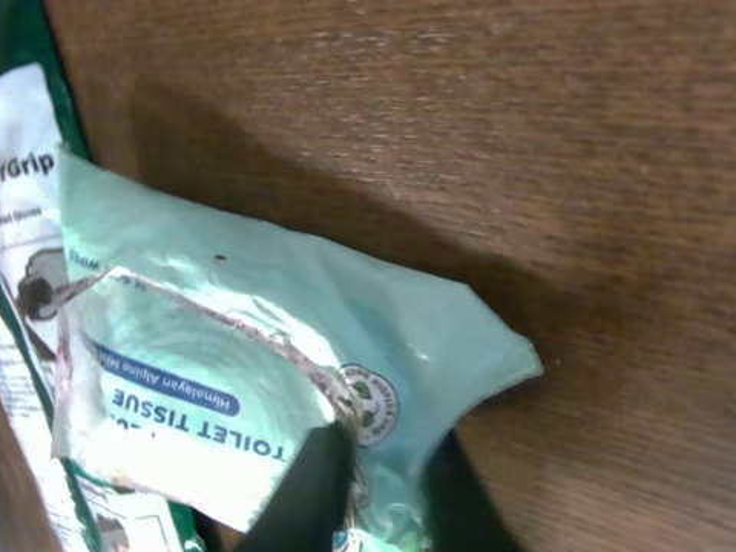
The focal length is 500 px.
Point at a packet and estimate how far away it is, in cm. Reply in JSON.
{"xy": [212, 285], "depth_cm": 9.8}
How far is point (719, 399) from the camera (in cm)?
7.5
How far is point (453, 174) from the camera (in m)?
0.088
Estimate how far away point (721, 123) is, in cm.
6.5
